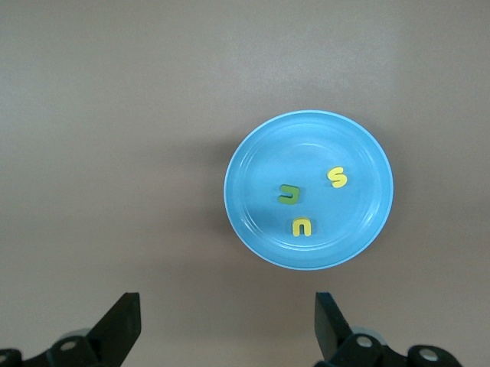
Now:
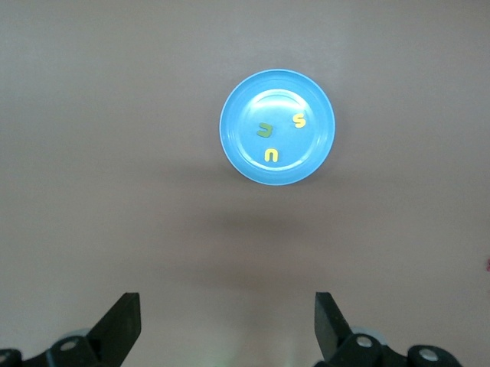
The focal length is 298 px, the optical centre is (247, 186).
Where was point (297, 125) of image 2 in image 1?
[335, 183]
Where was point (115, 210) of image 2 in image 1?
[100, 310]
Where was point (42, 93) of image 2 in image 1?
out of view
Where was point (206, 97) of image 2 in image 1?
[201, 156]
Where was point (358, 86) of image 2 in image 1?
[421, 119]
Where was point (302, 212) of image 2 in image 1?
[352, 297]
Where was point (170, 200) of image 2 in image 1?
[170, 293]
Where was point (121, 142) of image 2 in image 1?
[95, 225]
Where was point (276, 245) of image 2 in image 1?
hidden
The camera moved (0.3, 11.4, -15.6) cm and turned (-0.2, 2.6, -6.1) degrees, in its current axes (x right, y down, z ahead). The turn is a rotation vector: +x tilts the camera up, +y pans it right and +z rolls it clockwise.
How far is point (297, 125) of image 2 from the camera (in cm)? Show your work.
Same point in image 1: (335, 183)
Lens distortion: small
Without the rotation = (335, 183) rotated by (0.2, -2.6, 6.1) degrees = (320, 191)
Shift in y = 191 - 125 = 66 px
Pixels from centre = 191 - 186 = 5 px
Depth = (focal length · move down - pixels from centre · move ahead) / shift = (298 · 11.4 - 5 · (-15.6)) / 66 = (3397.2 - (-78)) / 66 = 3475.2 / 66 = 52.7 cm
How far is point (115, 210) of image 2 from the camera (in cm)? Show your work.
Same point in image 1: (100, 310)
Lens distortion: small
Without the rotation = (100, 310) rotated by (0.2, -2.6, 6.1) degrees = (70, 294)
Shift in y = 294 - 210 = 84 px
Pixels from centre = 294 - 186 = 108 px
Depth = (focal length · move down - pixels from centre · move ahead) / shift = (298 · 11.4 - 108 · (-15.6)) / 84 = (3397.2 - (-1684.8)) / 84 = 5082 / 84 = 60.5 cm
